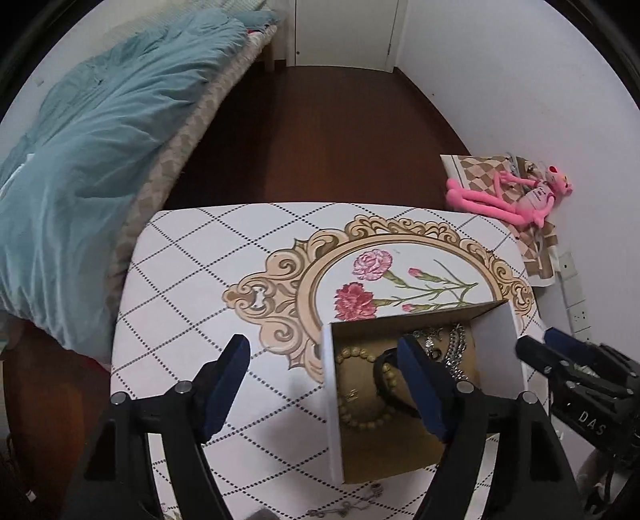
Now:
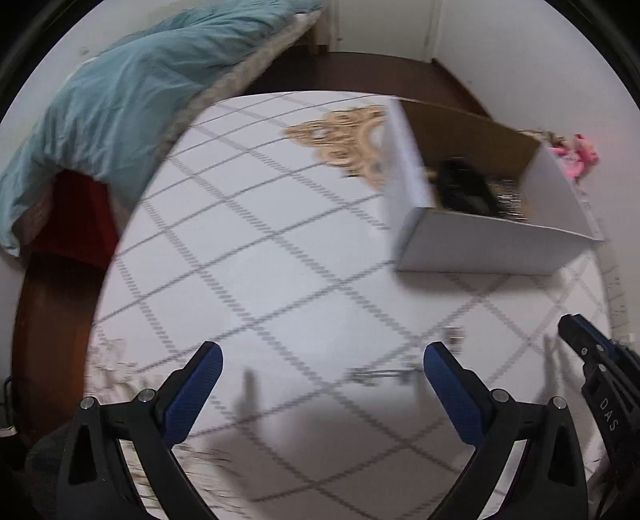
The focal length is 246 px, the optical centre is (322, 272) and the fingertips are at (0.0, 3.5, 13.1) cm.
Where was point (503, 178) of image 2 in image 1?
[454, 324]
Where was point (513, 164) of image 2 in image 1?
[467, 317]
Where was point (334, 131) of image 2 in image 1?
[275, 293]
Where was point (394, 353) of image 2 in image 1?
[336, 500]
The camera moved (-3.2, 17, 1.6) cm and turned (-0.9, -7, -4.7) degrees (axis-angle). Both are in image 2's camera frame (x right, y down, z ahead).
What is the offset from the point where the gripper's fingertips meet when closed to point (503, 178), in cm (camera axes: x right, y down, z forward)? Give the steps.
Match in image 1: (454, 324)
Lens distortion: too large to triangulate
Depth by eye ≈ 20.2 cm
Right of the camera ≈ 20.1 cm
Down from the camera ≈ -10.4 cm
From the fingertips = (right, down, depth) - fingertips = (20.1, -10.4, 20.2) - (0.0, 3.5, 13.1) = (20.1, -13.9, 7.1) cm
Is that point where the fingertips would close? no
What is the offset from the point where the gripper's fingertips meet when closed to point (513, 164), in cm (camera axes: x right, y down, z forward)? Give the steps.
Match in image 1: (467, 317)
Lens distortion: too large to triangulate
Depth by eye ≈ 18.2 cm
Right of the camera ≈ 20.3 cm
Down from the camera ≈ -11.4 cm
From the fingertips = (right, down, depth) - fingertips = (20.3, -11.4, 18.2) - (0.0, 3.5, 13.1) = (20.3, -14.9, 5.1) cm
Is that point where the fingertips would close? no
